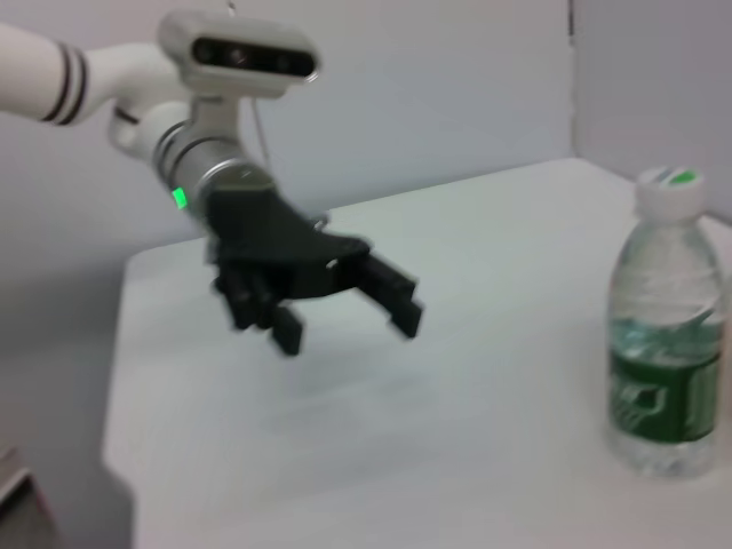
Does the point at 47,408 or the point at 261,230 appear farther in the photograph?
the point at 47,408

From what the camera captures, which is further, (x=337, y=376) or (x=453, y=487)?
(x=337, y=376)

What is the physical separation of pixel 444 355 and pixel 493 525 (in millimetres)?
180

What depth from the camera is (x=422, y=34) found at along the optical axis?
2.735ft

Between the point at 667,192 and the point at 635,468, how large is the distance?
0.560 ft

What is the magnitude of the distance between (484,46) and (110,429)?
61.7 cm

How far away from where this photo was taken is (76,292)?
0.849 m

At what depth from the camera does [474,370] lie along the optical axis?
529 millimetres

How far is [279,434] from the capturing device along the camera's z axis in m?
0.491

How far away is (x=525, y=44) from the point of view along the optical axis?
869 millimetres

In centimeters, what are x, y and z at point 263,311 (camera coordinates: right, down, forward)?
(-6.1, 2.0, 38.5)

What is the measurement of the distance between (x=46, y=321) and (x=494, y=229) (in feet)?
1.807

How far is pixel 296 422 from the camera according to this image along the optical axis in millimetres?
501

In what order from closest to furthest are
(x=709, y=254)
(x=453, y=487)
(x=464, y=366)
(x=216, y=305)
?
(x=709, y=254) < (x=453, y=487) < (x=464, y=366) < (x=216, y=305)

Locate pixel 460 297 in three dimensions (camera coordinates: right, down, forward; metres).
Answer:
(0.079, 0.020, 0.634)

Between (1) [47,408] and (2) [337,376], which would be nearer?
(2) [337,376]

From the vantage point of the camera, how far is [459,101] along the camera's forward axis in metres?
0.881

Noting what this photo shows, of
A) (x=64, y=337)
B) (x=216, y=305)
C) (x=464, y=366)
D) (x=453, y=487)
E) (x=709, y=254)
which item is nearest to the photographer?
(x=709, y=254)

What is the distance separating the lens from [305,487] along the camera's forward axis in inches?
17.30

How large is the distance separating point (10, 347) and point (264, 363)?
0.446 meters

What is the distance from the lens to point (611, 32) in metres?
0.796

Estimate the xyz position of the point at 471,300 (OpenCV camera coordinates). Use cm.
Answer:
(8.9, 2.2, 62.7)

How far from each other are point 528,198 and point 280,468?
0.496m
